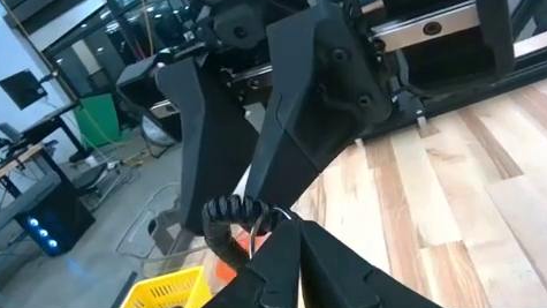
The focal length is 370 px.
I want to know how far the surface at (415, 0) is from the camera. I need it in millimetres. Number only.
139
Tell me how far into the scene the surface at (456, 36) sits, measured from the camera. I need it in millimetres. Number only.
143
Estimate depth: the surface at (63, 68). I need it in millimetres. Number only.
4851
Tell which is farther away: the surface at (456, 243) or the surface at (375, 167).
surface at (375, 167)
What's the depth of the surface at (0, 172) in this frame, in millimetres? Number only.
3395
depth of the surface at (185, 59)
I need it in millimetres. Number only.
183
